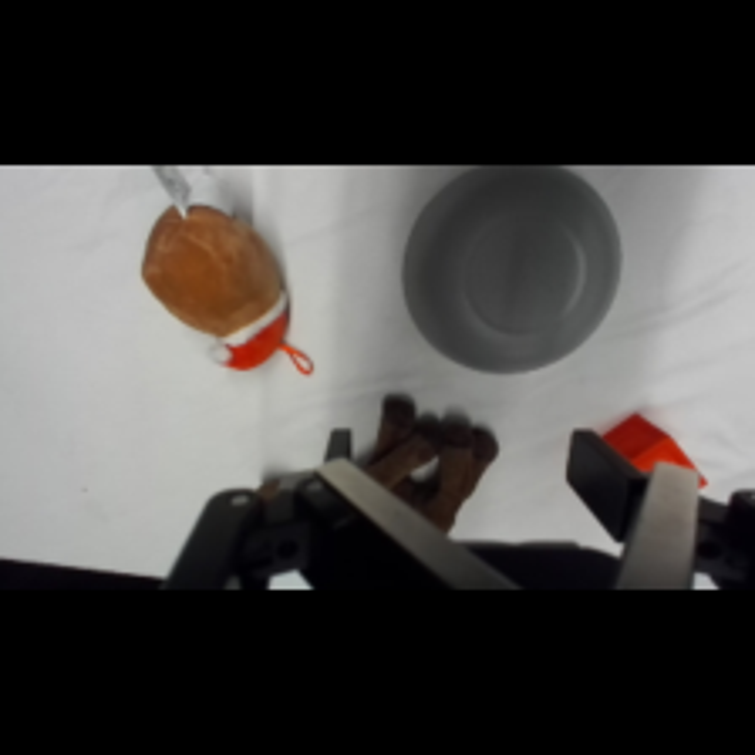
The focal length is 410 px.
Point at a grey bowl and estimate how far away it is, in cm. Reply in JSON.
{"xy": [507, 267], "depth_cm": 29.3}
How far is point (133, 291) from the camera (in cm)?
37.7
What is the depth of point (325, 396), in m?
0.393
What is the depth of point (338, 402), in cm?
39.4
